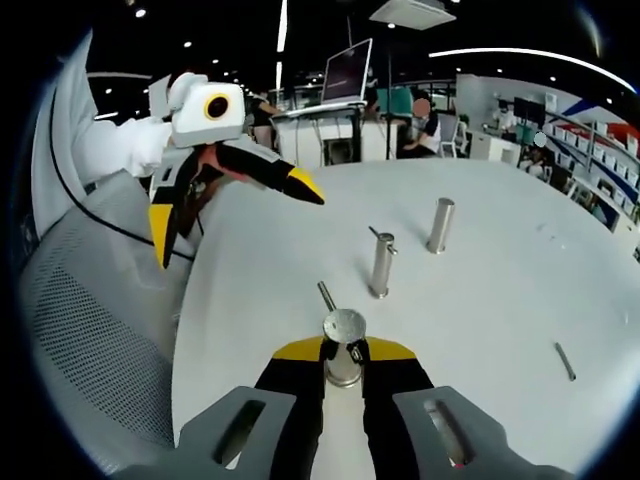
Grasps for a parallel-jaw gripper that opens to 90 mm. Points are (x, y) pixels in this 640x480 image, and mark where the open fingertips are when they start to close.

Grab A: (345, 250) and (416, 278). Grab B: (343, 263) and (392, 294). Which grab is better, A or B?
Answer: A

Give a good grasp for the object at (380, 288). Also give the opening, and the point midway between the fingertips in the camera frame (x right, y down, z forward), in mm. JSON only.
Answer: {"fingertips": [[363, 276], [401, 260]], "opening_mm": 40, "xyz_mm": [42, 19, 174]}

